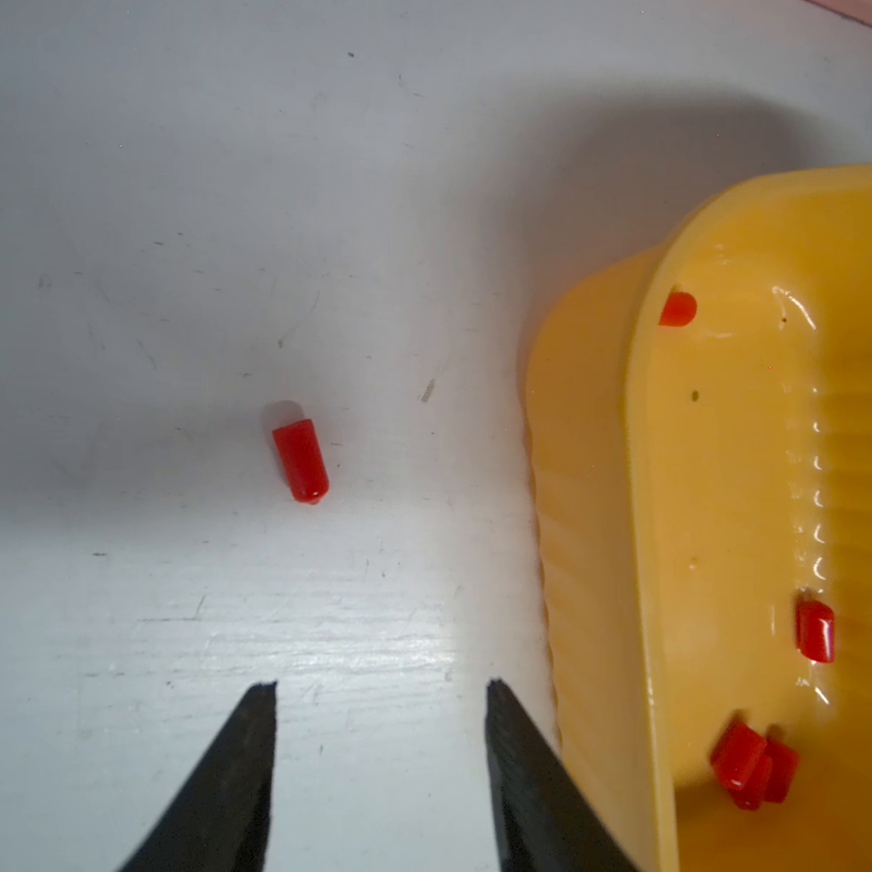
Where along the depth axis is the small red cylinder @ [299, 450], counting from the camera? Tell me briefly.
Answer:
Looks like 14.8 cm.
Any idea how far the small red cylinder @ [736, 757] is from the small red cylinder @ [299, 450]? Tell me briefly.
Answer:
Close to 21.8 cm.
